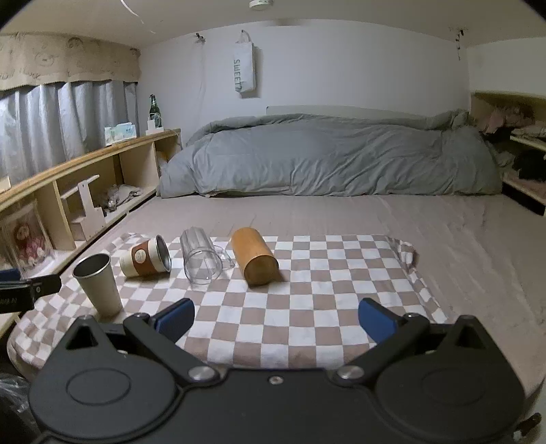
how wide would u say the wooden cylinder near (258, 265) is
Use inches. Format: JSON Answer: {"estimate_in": 2.5}
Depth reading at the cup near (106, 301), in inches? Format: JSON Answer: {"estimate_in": 14.8}
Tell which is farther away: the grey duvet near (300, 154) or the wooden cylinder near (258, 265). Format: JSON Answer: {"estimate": "grey duvet"}
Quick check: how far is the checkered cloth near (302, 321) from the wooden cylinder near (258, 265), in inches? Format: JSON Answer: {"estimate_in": 5.1}
